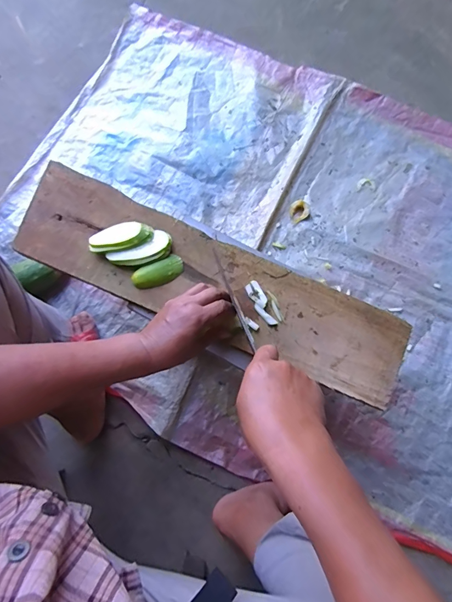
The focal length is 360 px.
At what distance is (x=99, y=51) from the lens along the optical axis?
938 mm

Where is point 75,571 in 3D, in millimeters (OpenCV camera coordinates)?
(-104, 187, 251)

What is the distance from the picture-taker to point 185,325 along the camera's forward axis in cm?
44.9

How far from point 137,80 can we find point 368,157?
59.7 centimetres

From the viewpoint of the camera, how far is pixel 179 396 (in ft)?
2.275

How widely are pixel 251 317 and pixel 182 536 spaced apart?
43.8 cm

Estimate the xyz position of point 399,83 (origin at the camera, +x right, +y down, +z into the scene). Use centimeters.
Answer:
(43.3, -54.4, 90.8)

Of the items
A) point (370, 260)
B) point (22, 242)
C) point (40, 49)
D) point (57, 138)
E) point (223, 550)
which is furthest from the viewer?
point (40, 49)

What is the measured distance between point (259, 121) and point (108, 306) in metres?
0.555

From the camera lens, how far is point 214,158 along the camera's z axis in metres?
0.842

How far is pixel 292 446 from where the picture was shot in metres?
0.293

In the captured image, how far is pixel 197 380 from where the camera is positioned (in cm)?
71.2

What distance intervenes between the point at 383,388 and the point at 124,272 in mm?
412

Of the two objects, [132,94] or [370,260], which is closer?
[370,260]

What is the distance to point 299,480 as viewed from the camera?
27.6 centimetres

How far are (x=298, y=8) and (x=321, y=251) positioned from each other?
0.695 m

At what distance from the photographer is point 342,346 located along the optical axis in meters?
0.527

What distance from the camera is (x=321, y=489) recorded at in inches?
10.63

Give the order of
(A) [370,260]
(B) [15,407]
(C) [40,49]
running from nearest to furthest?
(B) [15,407] < (A) [370,260] < (C) [40,49]

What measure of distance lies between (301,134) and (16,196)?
671 millimetres

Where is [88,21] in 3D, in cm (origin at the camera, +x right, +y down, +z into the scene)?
(-36.7, -74.7, 97.3)

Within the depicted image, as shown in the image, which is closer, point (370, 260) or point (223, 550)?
point (223, 550)

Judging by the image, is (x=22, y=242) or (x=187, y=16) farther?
(x=187, y=16)
